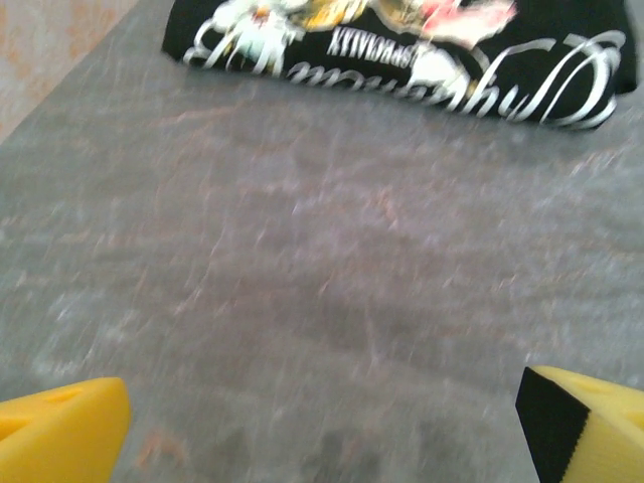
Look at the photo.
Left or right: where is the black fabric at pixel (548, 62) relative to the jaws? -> right
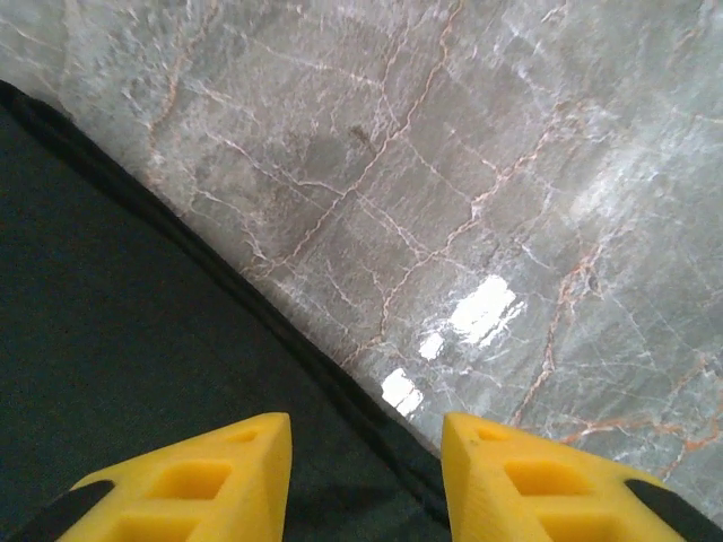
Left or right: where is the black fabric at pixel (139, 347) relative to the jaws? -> left
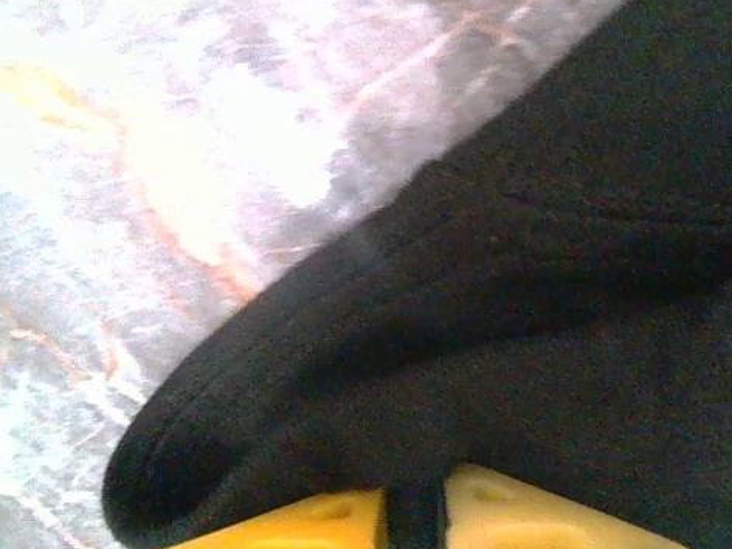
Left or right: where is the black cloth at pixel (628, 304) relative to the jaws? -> right
